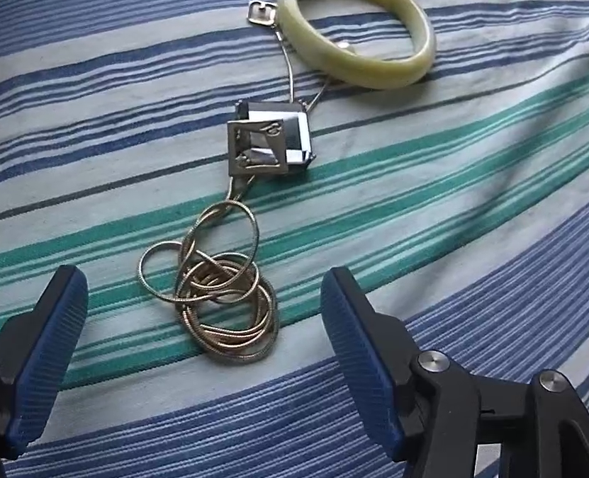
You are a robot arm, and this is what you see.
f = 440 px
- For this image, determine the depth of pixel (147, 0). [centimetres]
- 17.0 cm.
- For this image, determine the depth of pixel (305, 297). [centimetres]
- 14.2 cm.
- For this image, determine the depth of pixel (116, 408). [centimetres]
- 11.5 cm.
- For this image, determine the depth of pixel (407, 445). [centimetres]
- 7.4 cm.
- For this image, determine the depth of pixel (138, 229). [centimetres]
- 13.5 cm.
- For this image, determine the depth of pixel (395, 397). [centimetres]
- 8.0 cm.
